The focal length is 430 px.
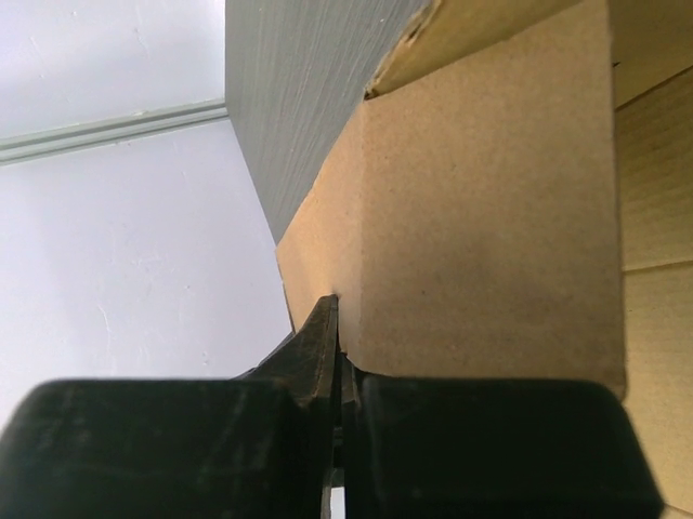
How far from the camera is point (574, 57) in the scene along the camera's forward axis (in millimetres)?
69

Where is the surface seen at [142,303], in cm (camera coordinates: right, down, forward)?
(-33.9, 7.3, 69.4)

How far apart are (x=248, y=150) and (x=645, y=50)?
0.613m

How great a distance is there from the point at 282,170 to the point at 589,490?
0.514 m

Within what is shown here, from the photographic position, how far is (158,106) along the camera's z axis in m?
0.710

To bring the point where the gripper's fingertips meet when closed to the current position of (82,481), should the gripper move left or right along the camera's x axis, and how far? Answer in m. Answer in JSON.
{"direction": "left", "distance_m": 0.016}

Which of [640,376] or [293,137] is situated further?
[293,137]

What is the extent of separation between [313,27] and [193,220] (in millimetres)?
506

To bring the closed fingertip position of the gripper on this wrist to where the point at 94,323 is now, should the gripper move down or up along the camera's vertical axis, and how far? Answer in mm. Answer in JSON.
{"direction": "down", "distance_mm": 86}

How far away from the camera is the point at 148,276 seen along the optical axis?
70.4 cm

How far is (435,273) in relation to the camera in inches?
3.10

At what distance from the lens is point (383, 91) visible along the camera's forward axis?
0.286 ft

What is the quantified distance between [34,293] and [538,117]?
78.9 cm

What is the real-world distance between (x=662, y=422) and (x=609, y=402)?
15.2 cm

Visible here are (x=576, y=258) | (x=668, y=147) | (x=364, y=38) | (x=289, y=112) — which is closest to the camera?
(x=576, y=258)

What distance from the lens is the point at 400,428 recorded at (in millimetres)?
32

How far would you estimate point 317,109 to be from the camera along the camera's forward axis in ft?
1.158

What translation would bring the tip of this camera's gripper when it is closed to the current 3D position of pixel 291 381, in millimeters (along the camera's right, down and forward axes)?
(-8, 5, -71)

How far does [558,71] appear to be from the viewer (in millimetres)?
70

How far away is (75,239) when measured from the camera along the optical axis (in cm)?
68.5

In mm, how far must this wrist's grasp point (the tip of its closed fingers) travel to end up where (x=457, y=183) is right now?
81

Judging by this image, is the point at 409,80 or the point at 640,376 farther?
the point at 640,376

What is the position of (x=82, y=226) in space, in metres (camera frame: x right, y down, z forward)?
(-0.437, -0.053, 0.691)

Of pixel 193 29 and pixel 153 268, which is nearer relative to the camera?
pixel 193 29

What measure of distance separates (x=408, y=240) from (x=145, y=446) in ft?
0.198

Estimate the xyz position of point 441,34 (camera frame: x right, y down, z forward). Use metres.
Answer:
(0.017, -0.040, 0.076)

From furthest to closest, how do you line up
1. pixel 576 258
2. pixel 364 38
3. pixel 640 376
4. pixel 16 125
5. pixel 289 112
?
pixel 16 125 > pixel 289 112 > pixel 364 38 > pixel 640 376 > pixel 576 258
